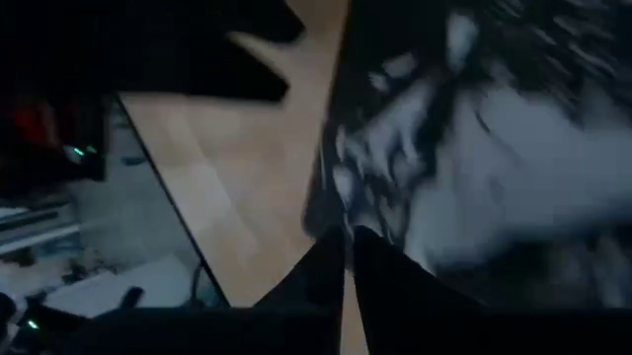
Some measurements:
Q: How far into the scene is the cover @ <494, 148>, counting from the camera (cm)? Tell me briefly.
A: About 11.7 cm from the camera.
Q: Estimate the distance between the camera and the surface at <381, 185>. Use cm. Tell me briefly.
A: Close to 16.0 cm.
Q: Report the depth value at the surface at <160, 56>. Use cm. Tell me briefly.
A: The camera is 10.7 cm from the surface at <160, 56>.
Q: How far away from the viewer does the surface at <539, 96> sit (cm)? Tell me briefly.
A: It's roughly 10.3 cm from the lens.
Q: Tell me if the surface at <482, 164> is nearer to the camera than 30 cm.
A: Yep
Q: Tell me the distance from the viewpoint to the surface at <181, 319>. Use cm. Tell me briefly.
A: Its depth is about 3.5 cm.
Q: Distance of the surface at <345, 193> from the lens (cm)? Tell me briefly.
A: The surface at <345, 193> sits about 18.1 cm away.
